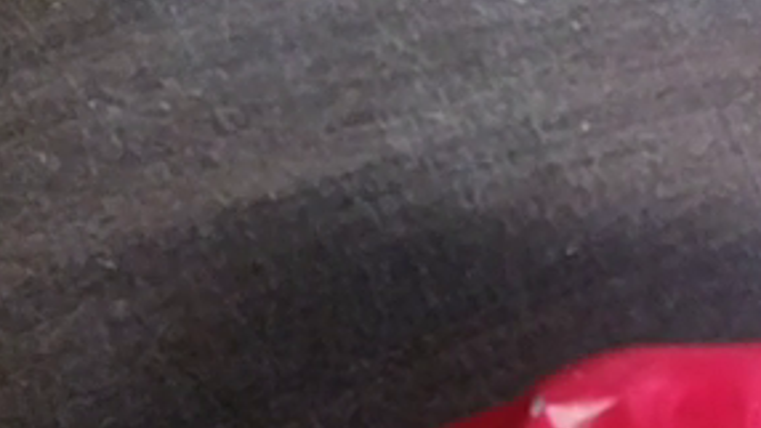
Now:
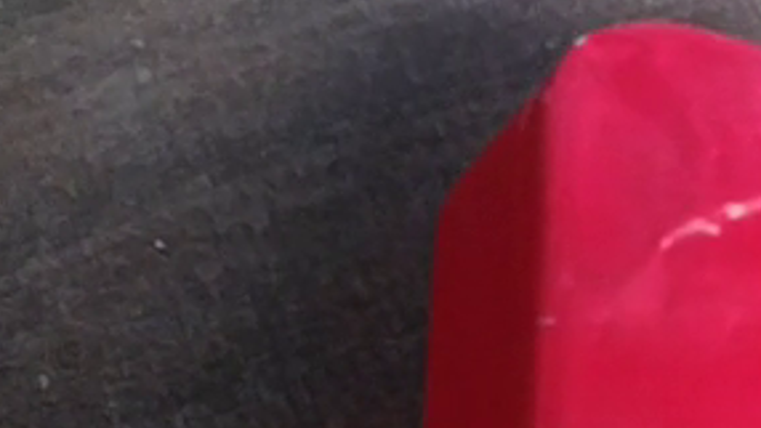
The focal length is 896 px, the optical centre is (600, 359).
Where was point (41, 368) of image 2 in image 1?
out of view
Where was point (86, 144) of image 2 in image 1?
[56, 402]
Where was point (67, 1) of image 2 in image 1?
[13, 203]
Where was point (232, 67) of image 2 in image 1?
[226, 296]
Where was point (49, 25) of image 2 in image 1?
out of view
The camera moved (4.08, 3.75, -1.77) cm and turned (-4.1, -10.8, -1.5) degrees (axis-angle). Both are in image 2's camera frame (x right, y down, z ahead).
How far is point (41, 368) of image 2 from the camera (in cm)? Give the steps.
Same point in image 1: out of view, so can't triangulate
Estimated depth: about 14.3 cm
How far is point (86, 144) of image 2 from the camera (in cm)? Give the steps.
Same point in image 1: (56, 402)
Lens distortion: too large to triangulate
Estimated depth: about 15.2 cm
